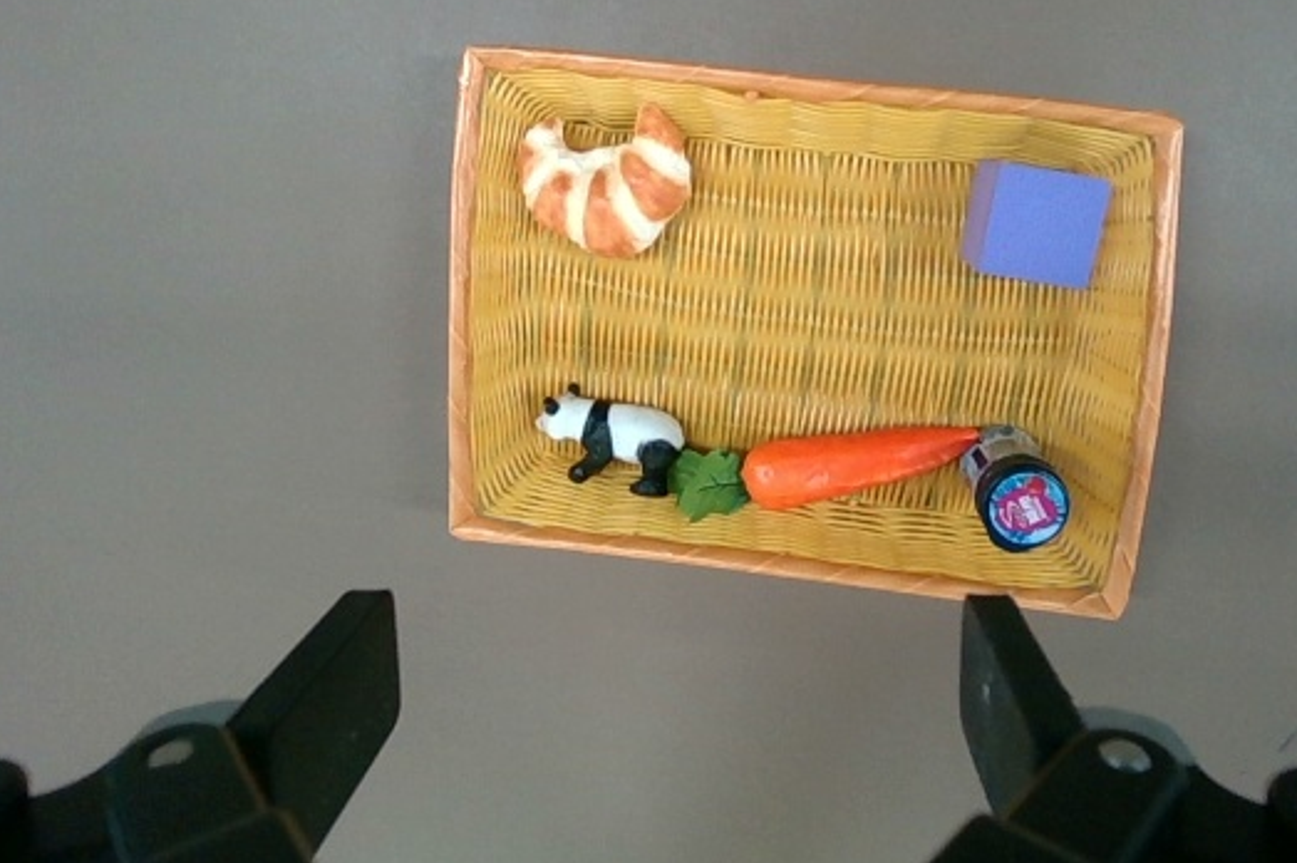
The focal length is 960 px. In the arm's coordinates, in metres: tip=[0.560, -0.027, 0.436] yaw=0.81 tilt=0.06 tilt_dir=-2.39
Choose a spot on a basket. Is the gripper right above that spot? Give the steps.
Basket: pixel (807, 301)
Where the gripper would land: (769, 329)
Error right in the image ≈ 0.024 m
Error up in the image ≈ 0.017 m
Image right, in the arm's axes = (cos(yaw), sin(yaw)) = (cos(0.81), sin(0.81)) = (0.689, 0.724)
Image up, in the arm's axes = (-sin(yaw), cos(yaw)) = (-0.724, 0.689)
Move = error right × image right + error up × image up = 0.024 × (0.689, 0.724) + 0.017 × (-0.724, 0.689) = (0.004, 0.029) m
Target = tip + move = (0.560, -0.027) + (0.004, 0.029) = (0.564, 0.002) m
Length of the move = √(0.004² + 0.029²) = 0.029 m
Lined up (within 0.02 m)? 0.029 ≥ 0.02, so no
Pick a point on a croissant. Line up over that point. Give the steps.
Croissant: pixel (613, 197)
Where the gripper would land: (769, 329)
Error right in the image ≈ -0.086 m
Error up in the image ≈ 0.083 m
Image right, in the arm's axes = (cos(yaw), sin(yaw)) = (cos(0.81), sin(0.81)) = (0.689, 0.724)
Image up, in the arm's axes = (-sin(yaw), cos(yaw)) = (-0.724, 0.689)
Move = error right × image right + error up × image up = -0.086 × (0.689, 0.724) + 0.083 × (-0.724, 0.689) = (-0.119, -0.005) m
Target = tip + move = (0.560, -0.027) + (-0.119, -0.005) = (0.441, -0.032) m
Length of the move = √((-0.119)² + (-0.005)²) = 0.119 m
Lined up already (within 0.02 m)? 0.119 ≥ 0.02, so no
